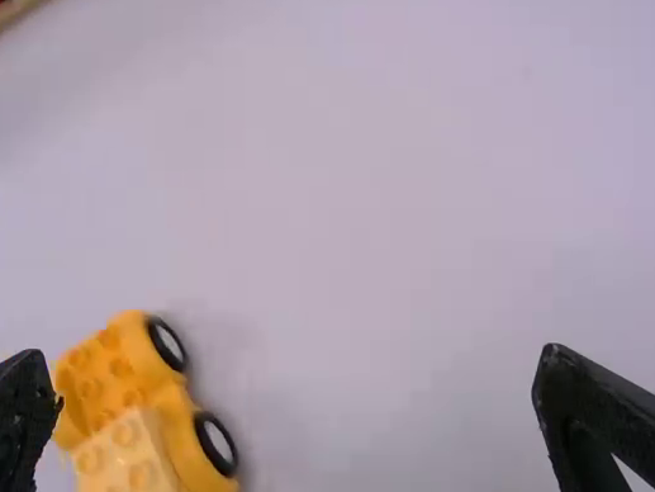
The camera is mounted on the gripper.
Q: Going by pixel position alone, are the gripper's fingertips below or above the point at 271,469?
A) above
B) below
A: A) above
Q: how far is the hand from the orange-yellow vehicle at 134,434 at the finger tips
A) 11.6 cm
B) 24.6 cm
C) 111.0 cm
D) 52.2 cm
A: A) 11.6 cm
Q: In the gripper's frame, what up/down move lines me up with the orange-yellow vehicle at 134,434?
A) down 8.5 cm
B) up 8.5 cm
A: A) down 8.5 cm
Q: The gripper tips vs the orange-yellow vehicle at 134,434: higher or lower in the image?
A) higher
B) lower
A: A) higher
